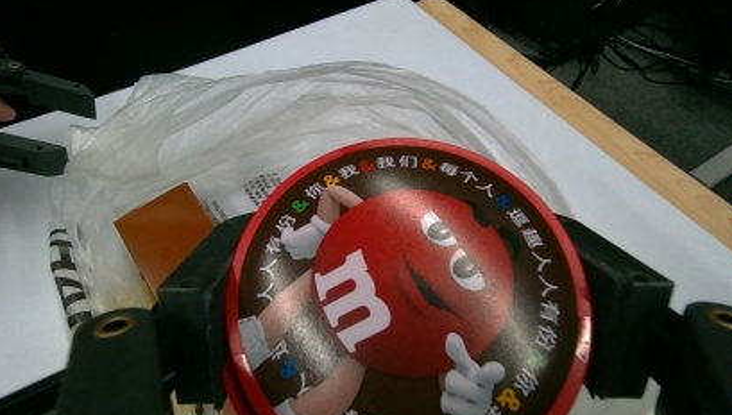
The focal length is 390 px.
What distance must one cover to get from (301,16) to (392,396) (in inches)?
53.30

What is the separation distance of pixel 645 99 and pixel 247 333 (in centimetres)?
171.0

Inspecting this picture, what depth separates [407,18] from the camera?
0.451 meters

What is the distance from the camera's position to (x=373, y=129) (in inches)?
10.00

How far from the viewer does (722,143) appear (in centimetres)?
128.2

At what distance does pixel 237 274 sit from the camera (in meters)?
0.074

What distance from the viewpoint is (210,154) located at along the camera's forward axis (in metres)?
0.247

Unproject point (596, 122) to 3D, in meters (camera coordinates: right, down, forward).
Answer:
(0.231, -0.085, 0.391)

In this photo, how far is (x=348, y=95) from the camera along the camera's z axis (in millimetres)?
221

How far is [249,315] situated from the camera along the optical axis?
0.071 metres

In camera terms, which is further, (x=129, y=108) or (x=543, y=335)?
(x=129, y=108)

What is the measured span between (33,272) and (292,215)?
0.294 meters

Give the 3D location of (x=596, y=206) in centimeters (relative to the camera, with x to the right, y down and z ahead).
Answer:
(18.6, -0.1, 31.4)

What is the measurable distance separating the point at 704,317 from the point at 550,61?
1.638 meters

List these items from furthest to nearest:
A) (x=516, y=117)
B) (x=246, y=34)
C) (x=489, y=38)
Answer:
(x=246, y=34)
(x=489, y=38)
(x=516, y=117)

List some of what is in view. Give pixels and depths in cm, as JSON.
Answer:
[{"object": "round candy tin", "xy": [410, 283], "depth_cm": 7.3}]

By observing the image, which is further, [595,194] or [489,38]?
[489,38]

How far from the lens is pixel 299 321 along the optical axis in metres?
0.071
